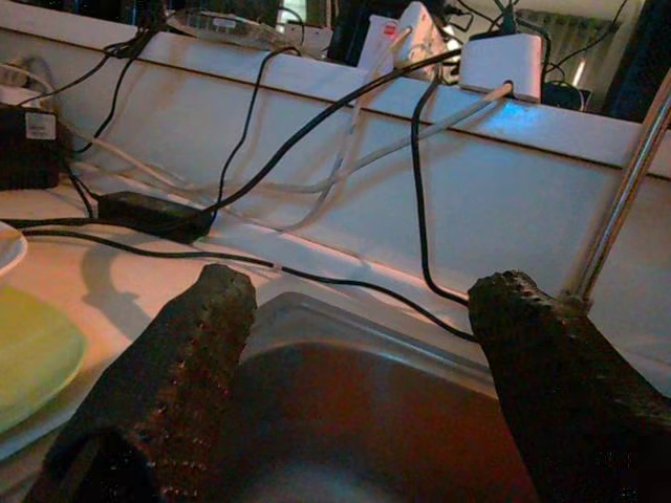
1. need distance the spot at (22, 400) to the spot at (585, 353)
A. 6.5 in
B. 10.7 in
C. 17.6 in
B. 10.7 in
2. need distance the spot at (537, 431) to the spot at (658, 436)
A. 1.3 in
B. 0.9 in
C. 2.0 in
B. 0.9 in
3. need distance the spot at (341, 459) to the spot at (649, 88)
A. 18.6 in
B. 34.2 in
A. 18.6 in
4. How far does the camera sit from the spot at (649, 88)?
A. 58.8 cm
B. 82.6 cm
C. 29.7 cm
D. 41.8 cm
D. 41.8 cm
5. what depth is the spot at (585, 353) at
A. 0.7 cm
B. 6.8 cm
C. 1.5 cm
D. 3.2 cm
B. 6.8 cm
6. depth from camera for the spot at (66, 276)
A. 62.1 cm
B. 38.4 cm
B. 38.4 cm
